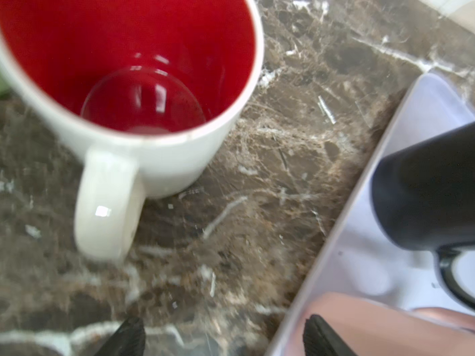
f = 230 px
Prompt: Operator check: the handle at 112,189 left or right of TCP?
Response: Left.

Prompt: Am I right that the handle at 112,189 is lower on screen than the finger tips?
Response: No.

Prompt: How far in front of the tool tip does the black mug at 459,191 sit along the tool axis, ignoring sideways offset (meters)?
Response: 0.069 m.

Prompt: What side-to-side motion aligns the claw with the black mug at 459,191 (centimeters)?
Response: Right: 15.4 cm.

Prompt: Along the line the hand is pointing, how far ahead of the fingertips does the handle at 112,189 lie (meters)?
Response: 0.006 m.

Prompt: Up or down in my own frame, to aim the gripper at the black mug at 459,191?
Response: Up.

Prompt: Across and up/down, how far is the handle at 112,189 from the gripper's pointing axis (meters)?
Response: Left: 0.035 m; up: 0.058 m.

